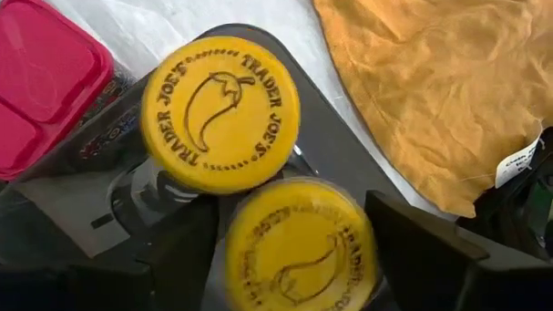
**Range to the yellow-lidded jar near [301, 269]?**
8.2 cm

